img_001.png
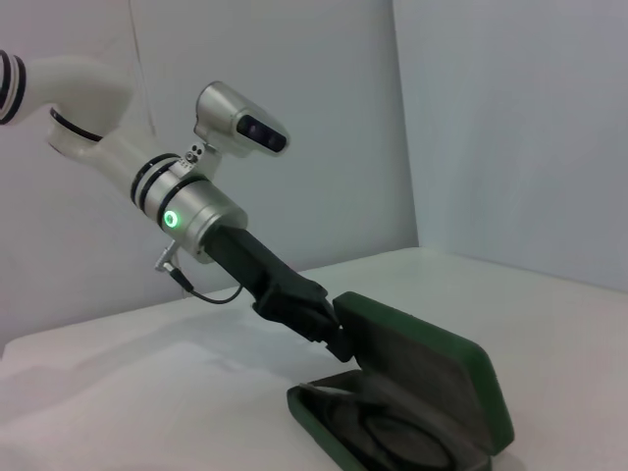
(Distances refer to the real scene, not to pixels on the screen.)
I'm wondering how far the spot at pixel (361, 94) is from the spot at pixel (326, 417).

55.0 cm

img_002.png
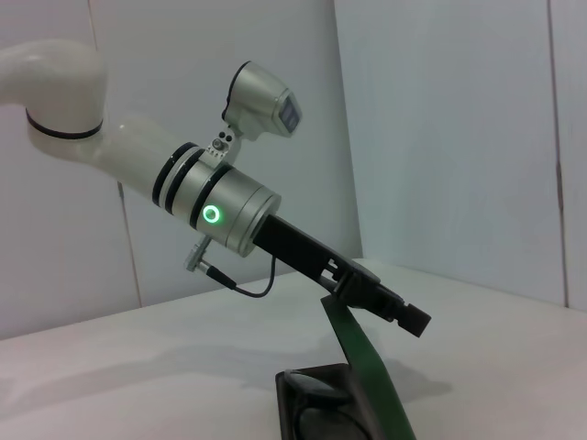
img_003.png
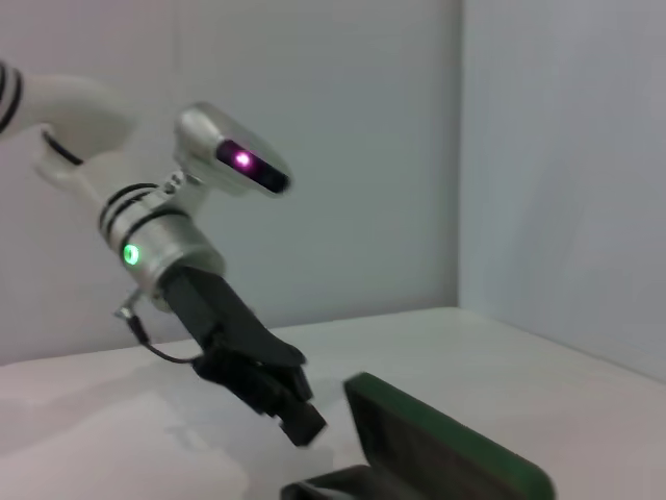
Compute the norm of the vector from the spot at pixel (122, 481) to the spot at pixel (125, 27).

46.8 cm

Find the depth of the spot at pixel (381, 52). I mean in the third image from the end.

85.8 cm

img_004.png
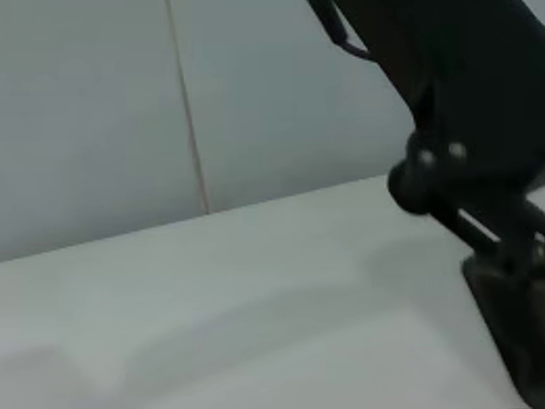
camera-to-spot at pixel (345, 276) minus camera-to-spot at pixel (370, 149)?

-17.1 cm

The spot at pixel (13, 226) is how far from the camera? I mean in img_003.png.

66.7 cm

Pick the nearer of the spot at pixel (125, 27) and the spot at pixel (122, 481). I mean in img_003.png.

The spot at pixel (122, 481)

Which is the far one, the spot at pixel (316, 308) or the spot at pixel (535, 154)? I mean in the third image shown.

The spot at pixel (316, 308)

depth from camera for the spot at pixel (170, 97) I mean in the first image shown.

76.1 cm

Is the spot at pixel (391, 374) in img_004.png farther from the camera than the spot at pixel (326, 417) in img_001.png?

Yes

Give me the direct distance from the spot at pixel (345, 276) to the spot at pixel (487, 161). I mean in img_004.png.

32.1 cm

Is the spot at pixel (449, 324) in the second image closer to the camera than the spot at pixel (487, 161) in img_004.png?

No

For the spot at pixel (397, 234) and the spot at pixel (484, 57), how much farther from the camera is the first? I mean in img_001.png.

23.5 cm

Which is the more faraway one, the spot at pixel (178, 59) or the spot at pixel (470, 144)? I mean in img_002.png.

The spot at pixel (178, 59)

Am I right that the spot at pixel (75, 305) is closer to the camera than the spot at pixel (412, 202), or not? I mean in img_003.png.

Yes

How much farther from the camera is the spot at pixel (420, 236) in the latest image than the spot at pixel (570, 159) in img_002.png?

18.7 cm

